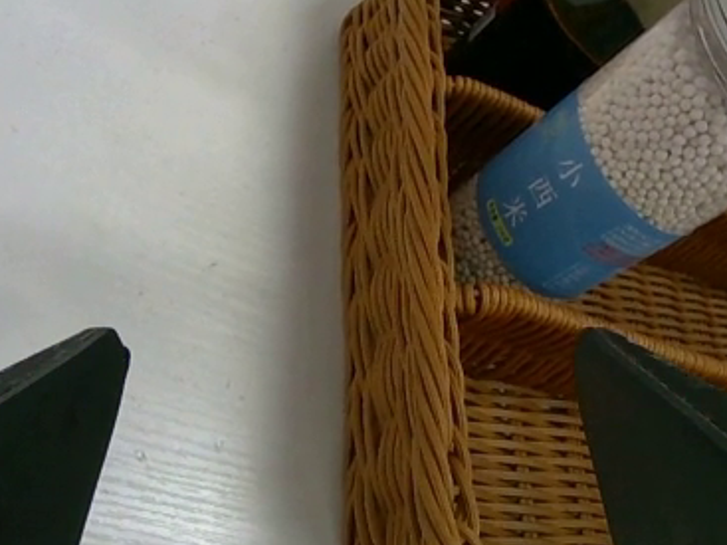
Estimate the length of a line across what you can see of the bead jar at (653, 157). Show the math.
Actual span ≈ 5.5 cm
Edges: (592, 76), (702, 222)
Span in pixels = √((702 − 592)² + (222 − 76)²) = 183 px
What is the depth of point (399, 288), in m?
0.240
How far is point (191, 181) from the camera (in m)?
0.271
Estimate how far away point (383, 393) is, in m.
0.239
